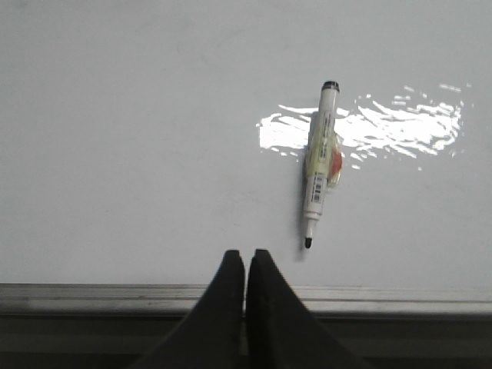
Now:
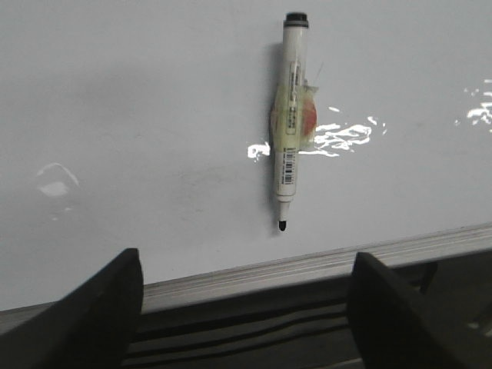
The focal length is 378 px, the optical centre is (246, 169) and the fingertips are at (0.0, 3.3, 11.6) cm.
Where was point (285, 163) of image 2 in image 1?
[315, 184]
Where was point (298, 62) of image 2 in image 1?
[330, 111]
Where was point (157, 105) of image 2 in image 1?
[219, 139]
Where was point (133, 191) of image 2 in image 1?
[187, 198]
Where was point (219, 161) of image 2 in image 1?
[259, 186]
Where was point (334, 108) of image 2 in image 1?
[355, 166]
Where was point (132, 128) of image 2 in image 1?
[197, 152]
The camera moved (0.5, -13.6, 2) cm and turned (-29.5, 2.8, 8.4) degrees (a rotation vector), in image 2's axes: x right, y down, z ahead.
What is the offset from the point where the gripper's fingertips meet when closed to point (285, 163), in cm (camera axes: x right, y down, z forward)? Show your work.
Same point in image 1: (315, 184)
Lens distortion: small
Without the rotation = (315, 184) rotated by (29.5, -2.8, -8.4) degrees = (289, -35)
Disparity in y = -35 - 163 = -198 px
Pixels from centre = -35 - 169 = -204 px
Depth = (focal length × move down - pixels from centre × move ahead) / disparity = (378 × (-13.6) - (-204) × 2) / (-198) = (-5140.8 - (-408)) / (-198) = -4732.8 / (-198) = 23.9 cm
Right of the camera = (x - centre x) × depth / focal length = (285 - 246) × 23.9 / 378 = 2.5 cm
Down from the camera = (y - centre y) × depth / focal length = (163 - 169) × 23.9 / 378 = -0.4 cm
Offset = (right, down, depth) - fingertips = (2.5, -0.4, 23.9) - (0.0, 3.3, 11.6) = (2.5, -3.7, 12.3) cm
Between the fingers? no
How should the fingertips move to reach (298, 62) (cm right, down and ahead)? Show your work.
Same point in image 1: (330, 111)
Lens distortion: small
Without the rotation = (330, 111) rotated by (29.5, -2.8, -8.4) degrees = (301, -141)
Disparity in y = -141 - 62 = -203 px
Pixels from centre = -141 - 169 = -310 px
Depth = (focal length × move down - pixels from centre × move ahead) / disparity = (378 × (-13.6) - (-310) × 2) / (-203) = (-5140.8 - (-620)) / (-203) = -4520.8 / (-203) = 22.3 cm
Right of the camera = (x - centre x) × depth / focal length = (298 - 246) × 22.3 / 378 = 3.1 cm
Down from the camera = (y - centre y) × depth / focal length = (62 - 169) × 22.3 / 378 = -6.3 cm
Offset = (right, down, depth) - fingertips = (3.1, -6.3, 22.3) - (0.0, 3.3, 11.6) = (3.1, -9.6, 10.7) cm
Between the fingers? no
